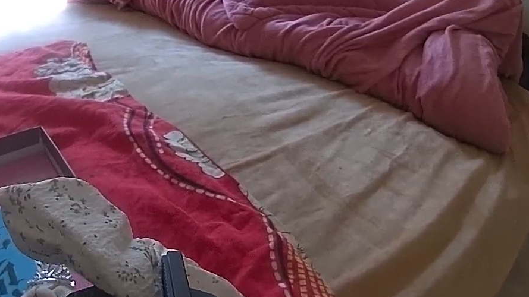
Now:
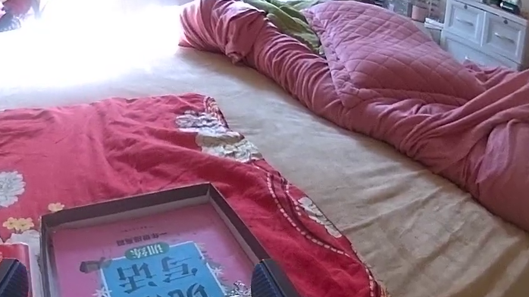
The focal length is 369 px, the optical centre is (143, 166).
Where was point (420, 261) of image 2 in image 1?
[351, 199]
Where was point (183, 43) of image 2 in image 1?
[70, 0]
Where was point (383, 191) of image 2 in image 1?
[290, 115]
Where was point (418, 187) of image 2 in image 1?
[339, 108]
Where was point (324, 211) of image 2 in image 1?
[201, 146]
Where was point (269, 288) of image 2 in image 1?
on the gripper
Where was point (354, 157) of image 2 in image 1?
[252, 82]
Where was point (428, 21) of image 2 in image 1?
out of view
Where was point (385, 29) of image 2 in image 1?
out of view
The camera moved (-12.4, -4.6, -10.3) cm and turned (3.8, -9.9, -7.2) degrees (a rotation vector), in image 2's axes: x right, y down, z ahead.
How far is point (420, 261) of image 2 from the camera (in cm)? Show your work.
In image 1: (351, 199)
Lens distortion: too large to triangulate
Depth by eye ≈ 35.6 cm
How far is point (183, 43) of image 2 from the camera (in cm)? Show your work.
In image 1: (70, 0)
Lens distortion: too large to triangulate
Depth by eye ≈ 126.0 cm
